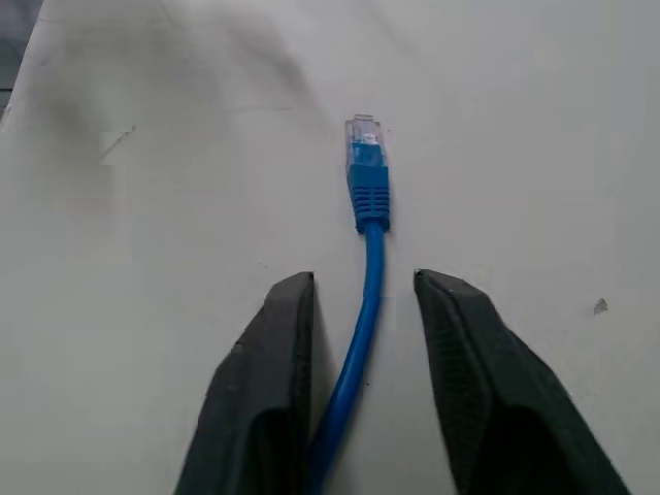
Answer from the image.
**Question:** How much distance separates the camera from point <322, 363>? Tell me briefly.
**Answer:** The photo places point <322, 363> at a depth of 92 mm.

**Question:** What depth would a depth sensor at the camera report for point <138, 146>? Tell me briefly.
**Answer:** From the lens, point <138, 146> is about 138 mm away.

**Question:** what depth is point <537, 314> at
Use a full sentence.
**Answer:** Relative to the camera, point <537, 314> sits at a depth of 106 mm.

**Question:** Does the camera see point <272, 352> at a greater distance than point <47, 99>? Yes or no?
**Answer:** no

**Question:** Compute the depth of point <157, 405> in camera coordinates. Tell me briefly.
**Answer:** In camera coordinates, point <157, 405> has a depth of 87 mm.

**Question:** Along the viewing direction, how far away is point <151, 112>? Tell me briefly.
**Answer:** The camera's distance to point <151, 112> comes out to 150 mm.

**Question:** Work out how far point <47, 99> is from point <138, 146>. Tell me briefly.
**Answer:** Point <47, 99> and point <138, 146> sit about 49 mm from each other.

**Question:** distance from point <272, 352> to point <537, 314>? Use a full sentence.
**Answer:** A string stretched from point <272, 352> to point <537, 314> would measure 75 mm.

